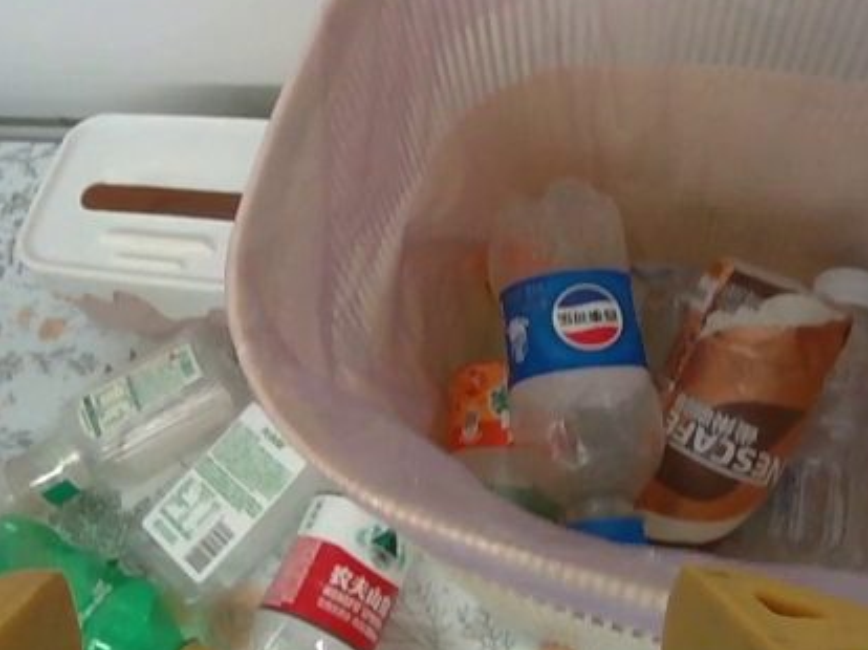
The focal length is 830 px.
1. Which way does the brown coffee bottle at (743, 405) need to move, left or right, to be horizontally centred in the photo?
left
2. In the picture, is the brown coffee bottle at (743, 405) further left or further right than the Pepsi-label bottle at (571, 342)?
right
3. Does 500 millimetres of forward motion undershoot the Pepsi-label bottle at (571, 342), in terms of where the gripper's fingertips end up? True or false?
false
